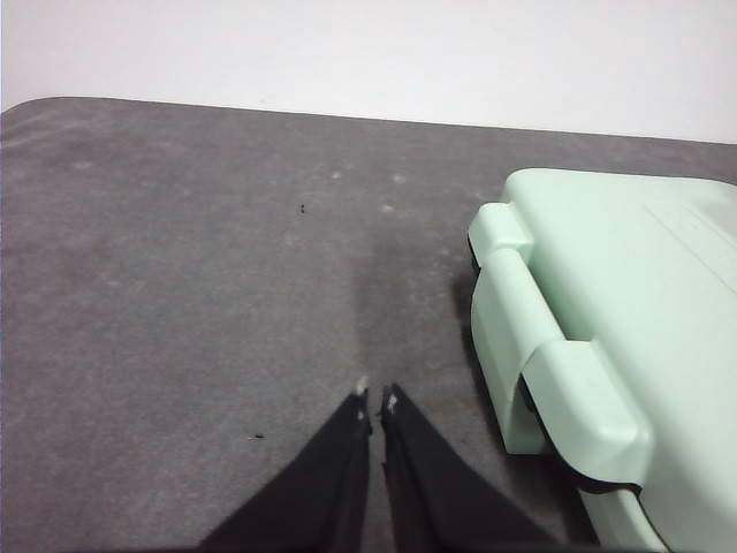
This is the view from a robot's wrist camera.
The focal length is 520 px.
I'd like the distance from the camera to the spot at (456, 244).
426 millimetres.
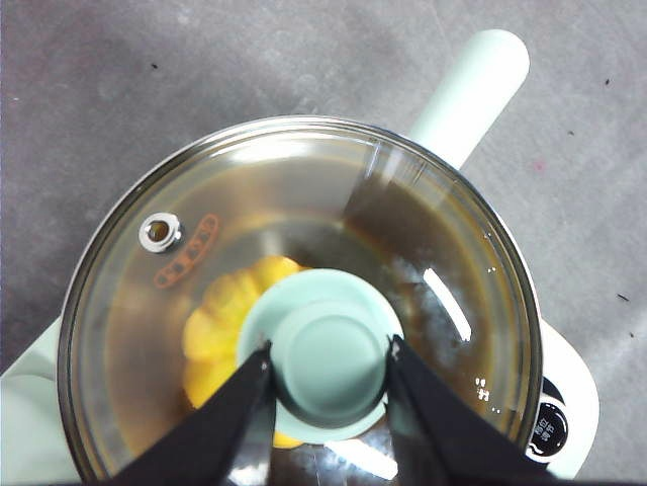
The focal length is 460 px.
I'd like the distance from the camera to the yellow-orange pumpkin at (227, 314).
159 millimetres.
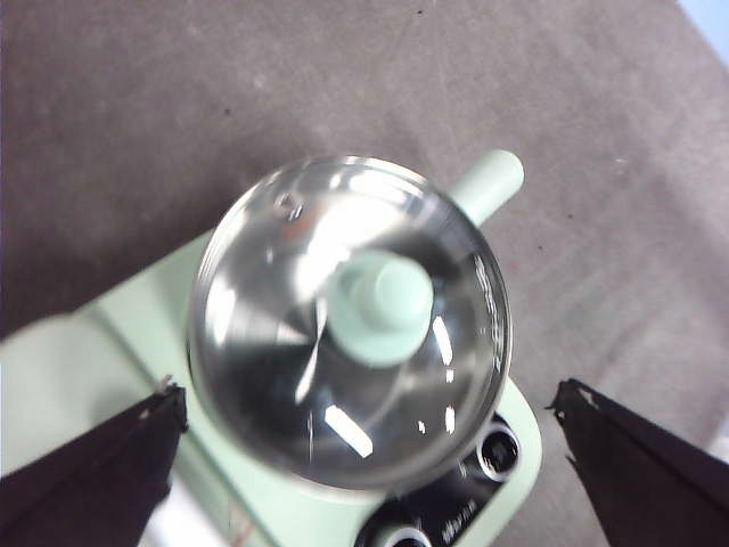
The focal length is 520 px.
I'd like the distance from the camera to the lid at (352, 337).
218 millimetres.
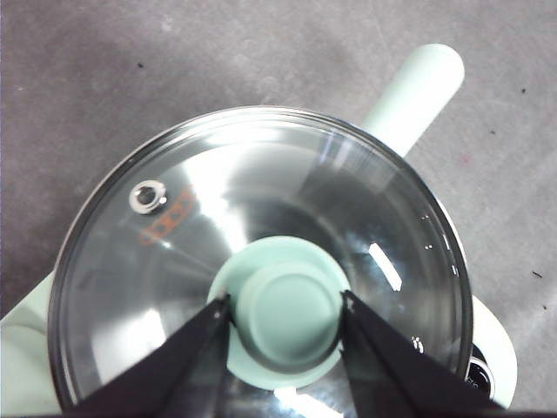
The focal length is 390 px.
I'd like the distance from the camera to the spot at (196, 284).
148 millimetres.
